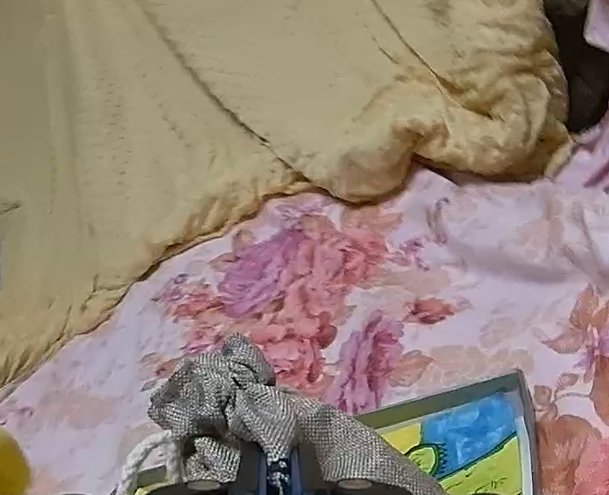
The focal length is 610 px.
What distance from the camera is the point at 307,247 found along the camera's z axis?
0.72m

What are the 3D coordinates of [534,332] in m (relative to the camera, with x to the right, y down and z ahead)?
(0.174, 0.061, 0.434)

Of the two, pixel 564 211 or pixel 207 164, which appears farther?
pixel 207 164

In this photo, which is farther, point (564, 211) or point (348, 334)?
point (348, 334)

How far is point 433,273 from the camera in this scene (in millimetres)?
597

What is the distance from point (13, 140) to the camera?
1.20m

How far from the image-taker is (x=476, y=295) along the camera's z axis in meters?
0.53

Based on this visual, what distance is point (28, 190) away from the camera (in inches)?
46.08

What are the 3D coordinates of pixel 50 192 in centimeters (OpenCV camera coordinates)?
(-50.3, -11.8, 113.9)

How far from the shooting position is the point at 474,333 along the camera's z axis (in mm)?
483

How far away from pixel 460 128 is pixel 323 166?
0.17 metres

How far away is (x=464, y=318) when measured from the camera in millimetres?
507

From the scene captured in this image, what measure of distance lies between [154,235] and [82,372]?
0.23 m

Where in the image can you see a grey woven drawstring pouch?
[261,423]

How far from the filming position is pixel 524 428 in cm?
35.2

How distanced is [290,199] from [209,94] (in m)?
0.28

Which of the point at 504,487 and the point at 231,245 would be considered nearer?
the point at 504,487

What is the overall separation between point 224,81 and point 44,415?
580 mm
